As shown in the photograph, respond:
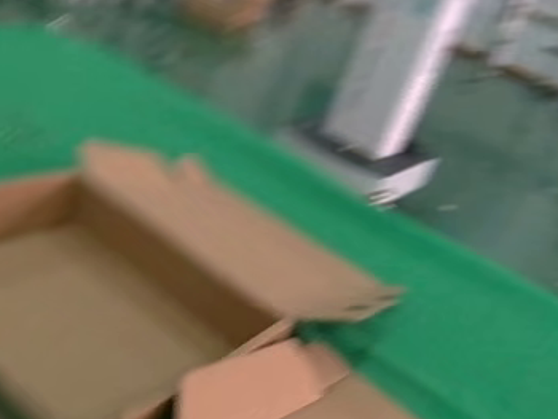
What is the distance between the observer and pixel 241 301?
489mm

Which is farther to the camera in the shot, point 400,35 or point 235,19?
point 235,19

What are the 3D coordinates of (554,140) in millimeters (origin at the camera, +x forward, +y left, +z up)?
(4868, -2046, 508)

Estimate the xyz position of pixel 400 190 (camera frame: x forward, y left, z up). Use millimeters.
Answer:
(2685, -506, 78)

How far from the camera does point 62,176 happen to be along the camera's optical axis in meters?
0.538

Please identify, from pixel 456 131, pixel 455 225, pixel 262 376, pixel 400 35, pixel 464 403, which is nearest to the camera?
pixel 262 376

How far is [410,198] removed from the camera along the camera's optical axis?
124.62 inches

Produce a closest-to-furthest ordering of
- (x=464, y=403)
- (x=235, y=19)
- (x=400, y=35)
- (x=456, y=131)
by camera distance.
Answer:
1. (x=464, y=403)
2. (x=400, y=35)
3. (x=456, y=131)
4. (x=235, y=19)

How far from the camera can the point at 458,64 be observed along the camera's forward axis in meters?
5.593

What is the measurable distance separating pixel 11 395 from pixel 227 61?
13.753ft

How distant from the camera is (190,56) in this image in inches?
166.77

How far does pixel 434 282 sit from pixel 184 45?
3992mm

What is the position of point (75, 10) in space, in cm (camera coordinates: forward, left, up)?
(425.2, 140.6, 137.7)

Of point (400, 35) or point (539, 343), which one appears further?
point (400, 35)

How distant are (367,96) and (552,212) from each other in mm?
1609

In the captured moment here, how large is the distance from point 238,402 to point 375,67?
7.559 ft

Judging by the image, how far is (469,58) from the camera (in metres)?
5.491

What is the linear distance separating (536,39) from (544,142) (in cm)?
107.6

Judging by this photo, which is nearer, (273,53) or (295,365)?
(295,365)

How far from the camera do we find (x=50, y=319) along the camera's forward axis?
448 millimetres

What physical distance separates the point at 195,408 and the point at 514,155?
4288 mm

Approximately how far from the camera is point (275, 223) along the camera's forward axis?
71.1 cm

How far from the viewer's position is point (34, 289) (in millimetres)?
470
